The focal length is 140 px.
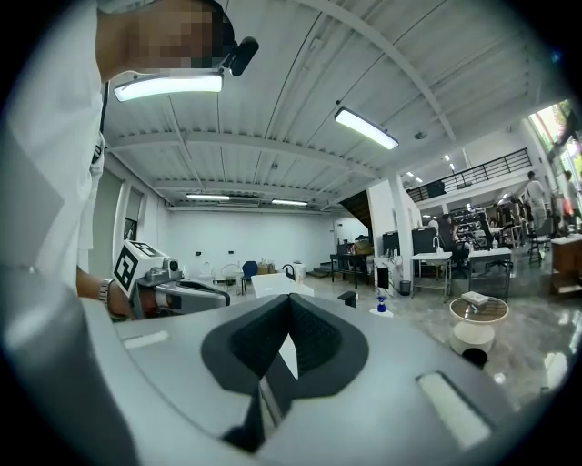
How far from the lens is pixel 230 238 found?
4.631 meters

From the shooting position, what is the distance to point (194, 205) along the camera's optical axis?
424.3cm

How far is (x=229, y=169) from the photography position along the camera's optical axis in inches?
110.48

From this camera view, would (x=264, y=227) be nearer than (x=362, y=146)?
No

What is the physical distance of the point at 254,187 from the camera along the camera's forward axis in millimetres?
3568

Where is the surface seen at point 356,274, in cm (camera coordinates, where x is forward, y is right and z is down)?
(319.8, 163.3, 115.1)

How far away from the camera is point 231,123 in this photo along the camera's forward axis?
160.7 centimetres

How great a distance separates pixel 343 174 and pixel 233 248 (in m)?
4.144

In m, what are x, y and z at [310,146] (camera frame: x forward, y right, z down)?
(2.288, 0.350, -1.497)

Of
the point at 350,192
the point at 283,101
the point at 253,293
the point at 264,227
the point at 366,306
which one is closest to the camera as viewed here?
the point at 283,101

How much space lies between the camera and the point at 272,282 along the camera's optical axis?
2306mm

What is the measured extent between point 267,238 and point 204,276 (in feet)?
8.311

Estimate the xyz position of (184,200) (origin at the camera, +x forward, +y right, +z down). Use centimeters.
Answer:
(417.2, -385.6, -101.5)

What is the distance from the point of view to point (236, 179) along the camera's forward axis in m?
3.285

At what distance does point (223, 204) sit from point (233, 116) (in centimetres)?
338.8

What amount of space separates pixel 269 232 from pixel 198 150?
3.555 m

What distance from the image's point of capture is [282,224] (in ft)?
17.364

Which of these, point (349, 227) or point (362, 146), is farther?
point (349, 227)

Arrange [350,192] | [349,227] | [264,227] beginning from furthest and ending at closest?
[349,227] → [264,227] → [350,192]

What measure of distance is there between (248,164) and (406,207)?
361.6 centimetres

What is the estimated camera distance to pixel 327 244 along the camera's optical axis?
5.774 metres

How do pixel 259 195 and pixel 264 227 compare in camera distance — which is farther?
pixel 264 227

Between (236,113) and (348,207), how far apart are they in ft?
14.657
